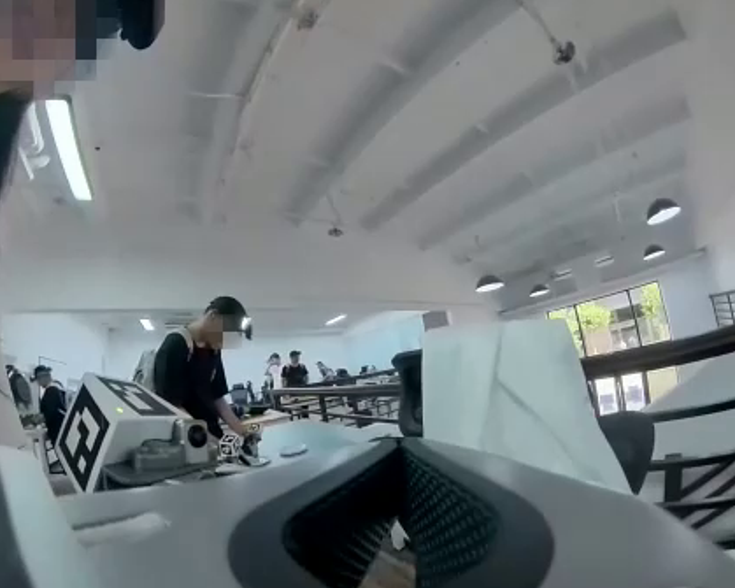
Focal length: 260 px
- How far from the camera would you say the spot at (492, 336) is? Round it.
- Close to 28 cm.
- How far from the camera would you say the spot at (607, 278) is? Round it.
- Close to 465 cm.
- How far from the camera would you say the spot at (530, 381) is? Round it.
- Close to 23 cm.
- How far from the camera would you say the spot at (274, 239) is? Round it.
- Close to 403 cm.
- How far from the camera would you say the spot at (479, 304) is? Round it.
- Close to 574 cm.
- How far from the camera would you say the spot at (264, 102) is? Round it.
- Close to 224 cm.
